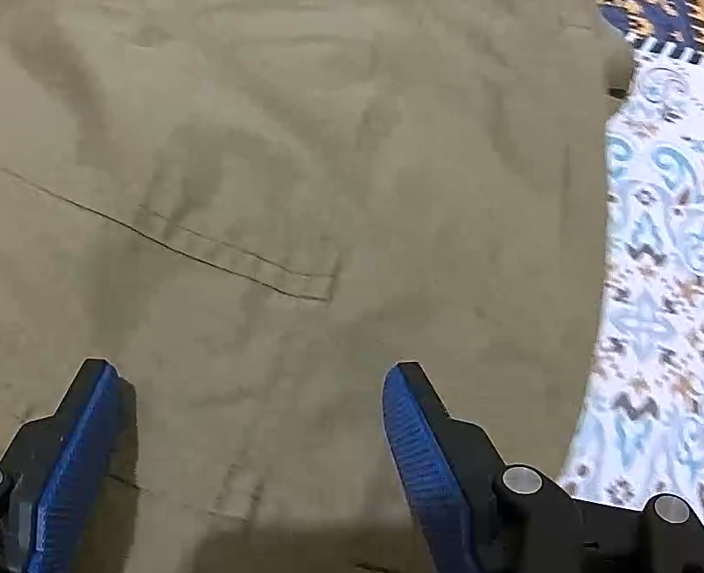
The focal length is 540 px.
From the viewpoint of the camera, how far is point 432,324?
0.14m

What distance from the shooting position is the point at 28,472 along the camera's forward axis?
0.07 m

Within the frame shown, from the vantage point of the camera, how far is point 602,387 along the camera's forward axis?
0.15 metres

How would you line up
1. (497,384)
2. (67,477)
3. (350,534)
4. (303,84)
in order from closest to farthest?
(67,477), (350,534), (497,384), (303,84)

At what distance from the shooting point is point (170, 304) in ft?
0.41

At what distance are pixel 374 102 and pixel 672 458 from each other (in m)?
0.15

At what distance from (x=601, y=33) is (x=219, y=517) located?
218 millimetres

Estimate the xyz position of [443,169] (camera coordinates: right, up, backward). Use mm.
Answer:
(28, 34, -157)

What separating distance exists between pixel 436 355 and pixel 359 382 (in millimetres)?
21

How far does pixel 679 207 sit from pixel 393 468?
144mm

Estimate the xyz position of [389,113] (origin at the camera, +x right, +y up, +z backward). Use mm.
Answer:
(13, 54, -166)

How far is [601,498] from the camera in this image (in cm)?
13.2

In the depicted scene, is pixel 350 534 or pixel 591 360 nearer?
pixel 350 534

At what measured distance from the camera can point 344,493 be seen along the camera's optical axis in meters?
0.11

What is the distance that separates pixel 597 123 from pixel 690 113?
0.207ft

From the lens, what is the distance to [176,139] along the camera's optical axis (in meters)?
0.15

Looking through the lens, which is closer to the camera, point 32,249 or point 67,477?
point 67,477

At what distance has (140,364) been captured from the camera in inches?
4.60

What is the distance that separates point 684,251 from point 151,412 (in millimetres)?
177

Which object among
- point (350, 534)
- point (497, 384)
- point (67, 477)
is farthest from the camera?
point (497, 384)

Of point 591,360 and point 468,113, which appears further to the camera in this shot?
point 468,113

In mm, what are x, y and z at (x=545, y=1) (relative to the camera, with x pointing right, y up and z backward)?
(87, 116, -195)

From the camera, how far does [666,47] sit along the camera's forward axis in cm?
20.4
